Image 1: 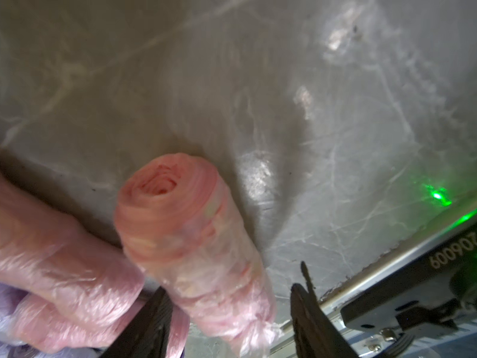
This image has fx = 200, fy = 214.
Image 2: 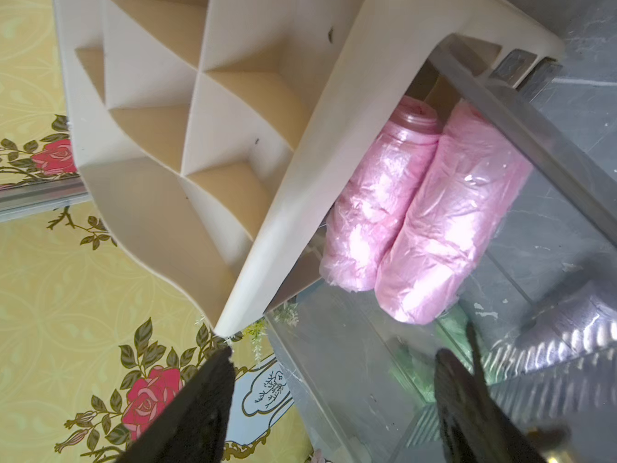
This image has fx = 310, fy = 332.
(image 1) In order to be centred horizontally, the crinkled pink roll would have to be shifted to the right.
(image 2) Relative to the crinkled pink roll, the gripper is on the left.
